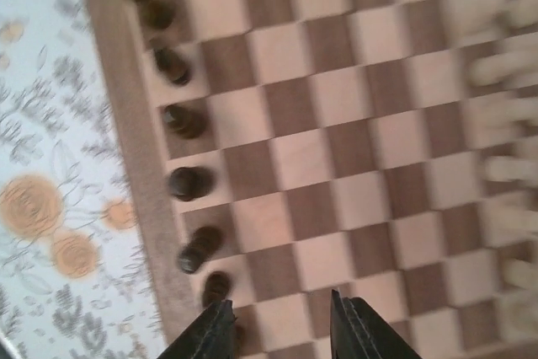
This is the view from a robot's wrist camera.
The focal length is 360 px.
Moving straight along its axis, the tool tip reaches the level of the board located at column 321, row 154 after 127 mm.
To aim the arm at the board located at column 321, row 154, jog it 16 mm to the right and 1 mm up.
